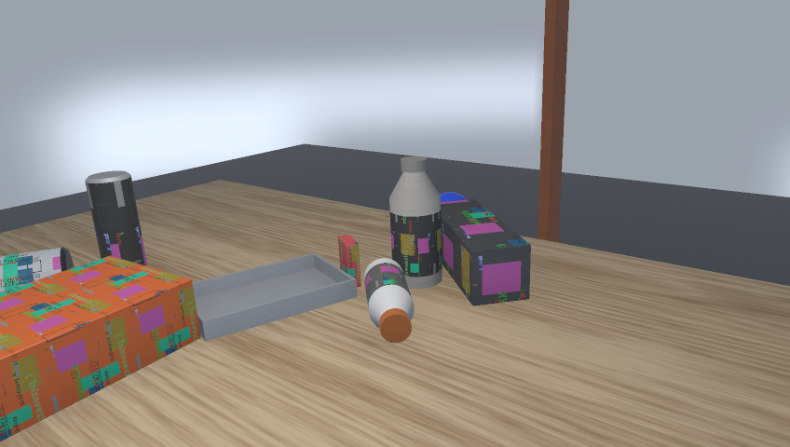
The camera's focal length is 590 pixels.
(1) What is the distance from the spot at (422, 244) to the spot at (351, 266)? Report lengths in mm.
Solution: ~89 mm
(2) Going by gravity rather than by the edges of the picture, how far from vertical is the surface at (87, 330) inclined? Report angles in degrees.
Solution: ~0 deg
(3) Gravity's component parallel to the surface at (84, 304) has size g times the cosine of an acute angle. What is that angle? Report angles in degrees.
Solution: ~90 deg
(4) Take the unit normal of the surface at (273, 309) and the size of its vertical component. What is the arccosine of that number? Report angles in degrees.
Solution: ~90 deg
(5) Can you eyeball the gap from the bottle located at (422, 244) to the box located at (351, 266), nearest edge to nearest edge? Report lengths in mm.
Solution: ~40 mm
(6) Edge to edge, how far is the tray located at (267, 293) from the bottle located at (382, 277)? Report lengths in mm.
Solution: ~9 mm
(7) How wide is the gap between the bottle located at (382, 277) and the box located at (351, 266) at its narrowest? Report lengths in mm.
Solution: ~29 mm
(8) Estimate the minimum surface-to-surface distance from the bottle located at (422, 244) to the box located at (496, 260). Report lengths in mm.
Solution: ~11 mm
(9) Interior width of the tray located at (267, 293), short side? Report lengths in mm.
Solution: ~102 mm
